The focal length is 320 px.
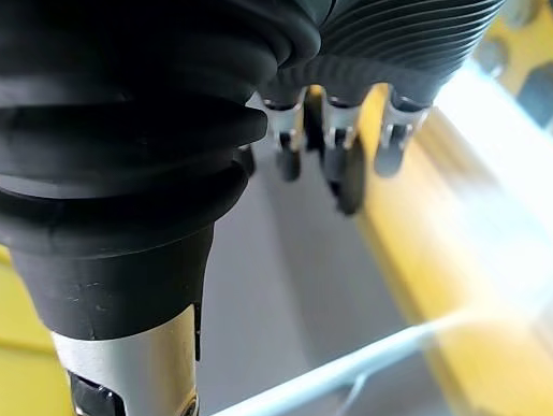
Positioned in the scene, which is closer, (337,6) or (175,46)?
(175,46)

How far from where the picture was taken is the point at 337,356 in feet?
3.043

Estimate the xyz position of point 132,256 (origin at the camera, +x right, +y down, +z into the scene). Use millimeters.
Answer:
(-26, 9, 61)

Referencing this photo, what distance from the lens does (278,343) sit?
988mm

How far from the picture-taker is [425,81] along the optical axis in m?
0.117

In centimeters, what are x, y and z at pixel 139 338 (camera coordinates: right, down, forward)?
(-2.9, 2.8, 7.1)

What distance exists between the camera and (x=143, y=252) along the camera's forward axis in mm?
62

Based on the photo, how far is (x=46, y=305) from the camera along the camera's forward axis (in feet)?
0.211

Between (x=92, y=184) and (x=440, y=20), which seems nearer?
(x=92, y=184)

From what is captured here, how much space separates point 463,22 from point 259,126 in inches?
2.65

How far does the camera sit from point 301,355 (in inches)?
37.64

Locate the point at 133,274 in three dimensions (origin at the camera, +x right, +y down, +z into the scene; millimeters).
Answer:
(-27, 13, 64)

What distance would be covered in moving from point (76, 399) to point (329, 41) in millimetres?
117

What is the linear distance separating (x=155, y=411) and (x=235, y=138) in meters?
0.069

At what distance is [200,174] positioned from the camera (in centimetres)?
6.5

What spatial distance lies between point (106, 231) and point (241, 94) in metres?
0.036

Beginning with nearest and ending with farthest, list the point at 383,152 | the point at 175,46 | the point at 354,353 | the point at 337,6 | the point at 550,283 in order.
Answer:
the point at 175,46, the point at 337,6, the point at 383,152, the point at 550,283, the point at 354,353

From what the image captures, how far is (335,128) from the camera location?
162 millimetres

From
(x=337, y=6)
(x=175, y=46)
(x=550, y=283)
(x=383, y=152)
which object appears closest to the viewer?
(x=175, y=46)

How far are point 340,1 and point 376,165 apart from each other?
0.097 metres

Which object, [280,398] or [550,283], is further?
[280,398]

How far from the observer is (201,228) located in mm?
67

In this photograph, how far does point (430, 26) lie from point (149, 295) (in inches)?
4.00
